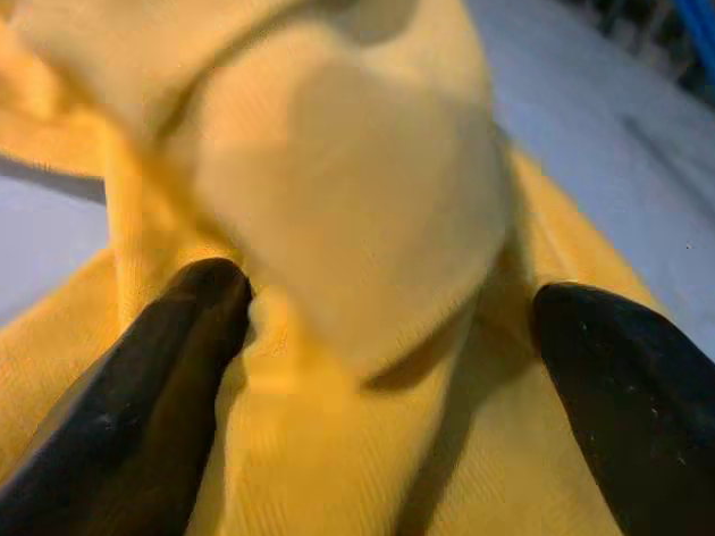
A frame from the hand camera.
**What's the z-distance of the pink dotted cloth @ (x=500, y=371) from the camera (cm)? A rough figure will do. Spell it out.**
pink dotted cloth not visible

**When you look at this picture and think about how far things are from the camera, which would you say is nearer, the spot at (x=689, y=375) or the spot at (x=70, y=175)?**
the spot at (x=689, y=375)

